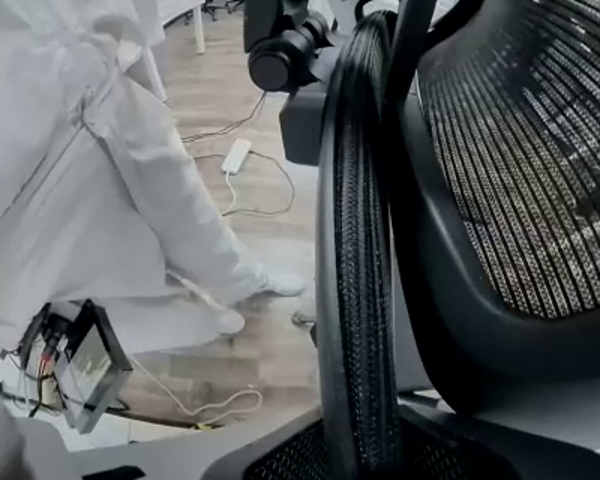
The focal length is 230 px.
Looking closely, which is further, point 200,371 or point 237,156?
point 237,156

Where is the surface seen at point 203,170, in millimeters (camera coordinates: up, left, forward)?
(389, 537, 1288)

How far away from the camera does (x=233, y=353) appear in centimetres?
87.9

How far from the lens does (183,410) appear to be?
76.8 centimetres

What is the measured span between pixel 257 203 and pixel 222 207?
0.565ft

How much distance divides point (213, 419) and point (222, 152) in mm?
1335

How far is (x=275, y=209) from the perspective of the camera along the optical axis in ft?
3.893

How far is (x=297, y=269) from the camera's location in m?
1.047

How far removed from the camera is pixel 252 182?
125.6 centimetres

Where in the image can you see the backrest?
[356, 284]

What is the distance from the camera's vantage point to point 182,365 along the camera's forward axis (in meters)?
0.855

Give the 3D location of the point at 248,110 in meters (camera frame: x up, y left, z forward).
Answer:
(0.873, 0.374, 1.535)

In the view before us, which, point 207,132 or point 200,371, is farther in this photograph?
point 207,132

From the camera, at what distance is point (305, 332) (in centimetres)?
91.5

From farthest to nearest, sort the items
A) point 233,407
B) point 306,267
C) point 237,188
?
1. point 237,188
2. point 306,267
3. point 233,407

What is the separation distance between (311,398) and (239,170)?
1186mm

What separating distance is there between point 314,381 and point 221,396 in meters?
0.391

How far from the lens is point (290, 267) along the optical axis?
104.9 cm
